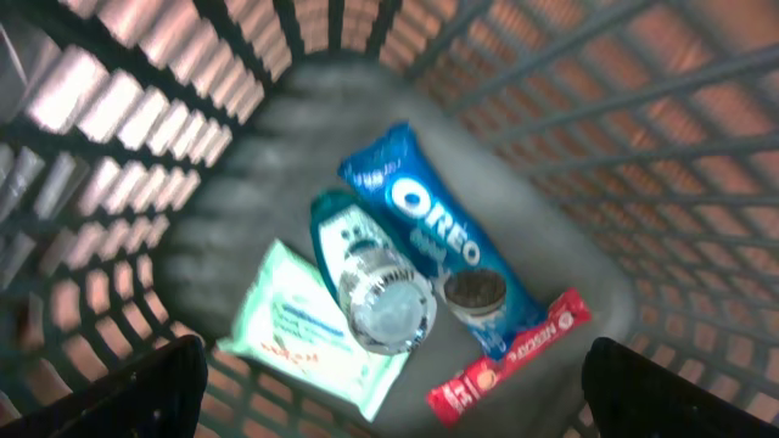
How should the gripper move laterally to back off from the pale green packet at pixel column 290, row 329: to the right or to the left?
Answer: right
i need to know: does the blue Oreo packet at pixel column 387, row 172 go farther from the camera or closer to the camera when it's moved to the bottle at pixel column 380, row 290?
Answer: closer
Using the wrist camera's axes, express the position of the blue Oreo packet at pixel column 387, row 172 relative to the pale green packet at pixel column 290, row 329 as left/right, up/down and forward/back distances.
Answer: right: 6.7 centimetres, then up: 10.9 centimetres, then forward: 0.3 centimetres
